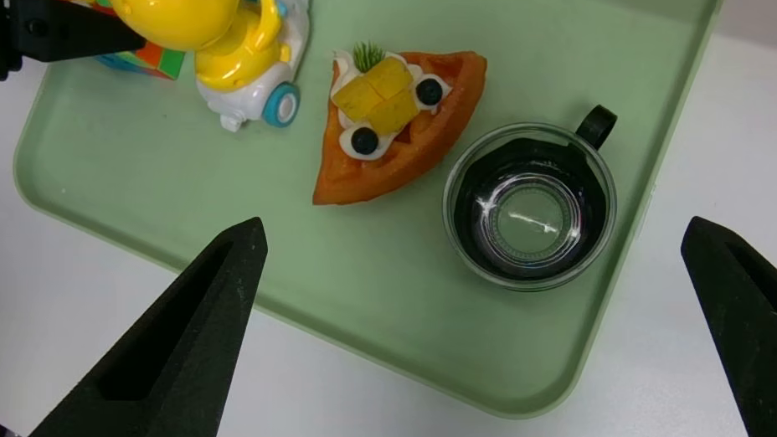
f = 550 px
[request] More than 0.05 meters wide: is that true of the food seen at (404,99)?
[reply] yep
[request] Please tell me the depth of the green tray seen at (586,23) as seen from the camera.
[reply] 0.295 meters
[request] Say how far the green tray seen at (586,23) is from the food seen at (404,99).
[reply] 0.117 meters
